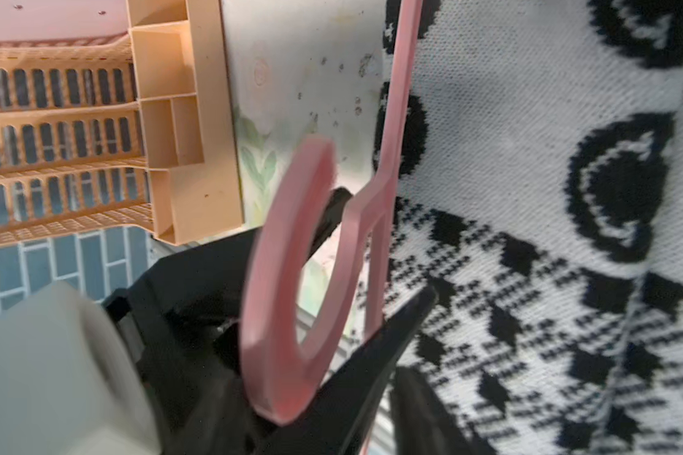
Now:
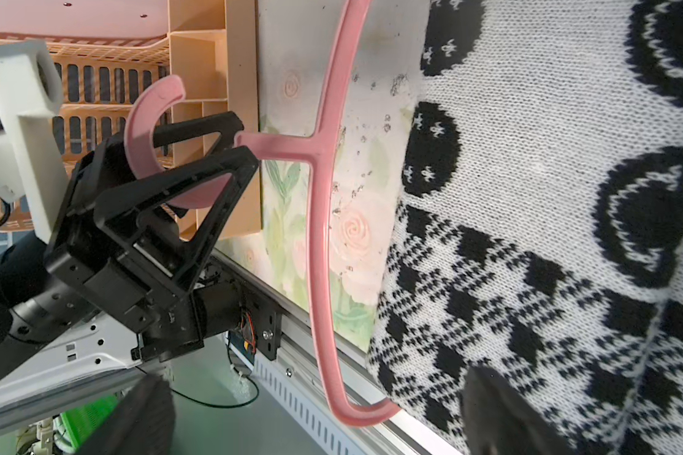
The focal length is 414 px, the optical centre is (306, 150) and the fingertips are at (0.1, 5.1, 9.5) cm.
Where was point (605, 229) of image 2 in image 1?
[578, 205]
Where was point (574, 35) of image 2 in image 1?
out of view
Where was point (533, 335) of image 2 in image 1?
[512, 318]
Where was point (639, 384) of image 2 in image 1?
[621, 361]
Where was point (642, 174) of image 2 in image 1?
[612, 144]
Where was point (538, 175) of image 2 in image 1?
[507, 151]
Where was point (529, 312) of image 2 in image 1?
[506, 295]
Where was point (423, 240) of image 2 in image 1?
[397, 226]
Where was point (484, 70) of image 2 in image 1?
[446, 44]
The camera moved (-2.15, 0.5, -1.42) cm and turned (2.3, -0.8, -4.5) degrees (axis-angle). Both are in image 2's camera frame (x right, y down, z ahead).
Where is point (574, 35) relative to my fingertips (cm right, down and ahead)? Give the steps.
In image 1: out of view, so can't triangulate
Depth ≈ 20.0 cm
Right of the camera ≈ 13.0 cm
Down from the camera ≈ -5.2 cm
From the fingertips = (right, down, depth) - fingertips = (13.0, -5.2, 20.0) - (0.1, 5.1, 9.5) = (12.9, -10.3, 10.5) cm
Between the fingers? no
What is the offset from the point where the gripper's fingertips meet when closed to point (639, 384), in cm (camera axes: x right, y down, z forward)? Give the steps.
In image 1: (621, 361)
Lens distortion: small
Corrected for the turn = (621, 361) rotated by (-2.3, 0.8, 4.5) degrees = (619, 410)
Shift in y = 410 - 384 = 26 px
Pixels from centre = 410 - 150 = 260 px
Depth = (focal length * move down - pixels from centre * move ahead) / shift = (414 * 0.5 - 260 * (-1.42)) / 26 = (207 - (-369.2)) / 26 = 576.2 / 26 = 22.2 cm
Right of the camera ≈ 17.9 cm
Down from the camera ≈ 11.7 cm
From the fingertips = (right, down, depth) - fingertips = (17.9, 11.7, 22.2) - (0.1, 5.1, 9.5) = (17.8, 6.6, 12.7) cm
Between the fingers? no
